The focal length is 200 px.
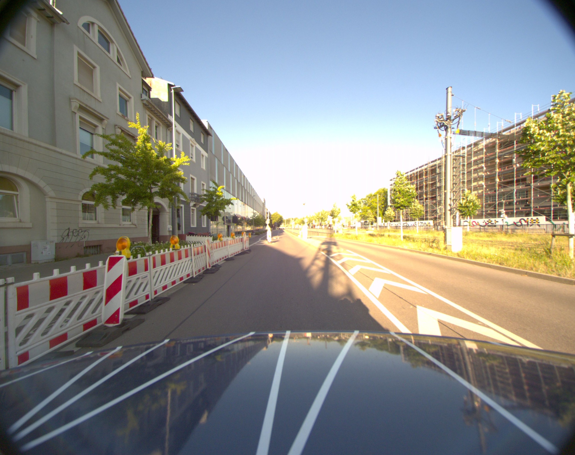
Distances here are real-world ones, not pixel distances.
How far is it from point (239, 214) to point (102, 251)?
129 ft

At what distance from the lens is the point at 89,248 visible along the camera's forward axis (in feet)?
35.9

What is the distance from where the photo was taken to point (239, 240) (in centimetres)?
1255

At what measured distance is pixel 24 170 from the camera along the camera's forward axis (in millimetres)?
8173

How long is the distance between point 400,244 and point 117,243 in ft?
60.5

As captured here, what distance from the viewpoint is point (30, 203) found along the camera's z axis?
8.45 meters

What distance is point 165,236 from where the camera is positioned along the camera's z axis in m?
18.2

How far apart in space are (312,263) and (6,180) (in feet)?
41.2

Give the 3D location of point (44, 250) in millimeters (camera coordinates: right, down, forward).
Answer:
(-10441, 884, 8639)

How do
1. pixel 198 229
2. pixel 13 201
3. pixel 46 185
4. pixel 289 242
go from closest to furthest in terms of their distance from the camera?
pixel 13 201 → pixel 46 185 → pixel 289 242 → pixel 198 229

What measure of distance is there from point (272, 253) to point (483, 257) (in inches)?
411

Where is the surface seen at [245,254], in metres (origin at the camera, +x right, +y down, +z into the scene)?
(-2.78, 1.60, 12.86)

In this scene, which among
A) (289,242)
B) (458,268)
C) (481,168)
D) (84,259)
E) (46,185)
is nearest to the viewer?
(458,268)

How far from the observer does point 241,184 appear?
54.6 m

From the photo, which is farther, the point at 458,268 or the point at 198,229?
the point at 198,229

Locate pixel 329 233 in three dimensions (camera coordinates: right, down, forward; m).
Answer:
(7.46, 0.74, 36.54)

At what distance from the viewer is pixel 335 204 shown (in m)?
36.7

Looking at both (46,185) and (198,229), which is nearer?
(46,185)

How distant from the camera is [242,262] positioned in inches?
404

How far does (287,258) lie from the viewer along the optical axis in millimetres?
11075

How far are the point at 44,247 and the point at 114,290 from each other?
31.6ft

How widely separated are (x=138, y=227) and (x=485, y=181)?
64.6 m

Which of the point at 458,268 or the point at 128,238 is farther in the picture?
the point at 128,238
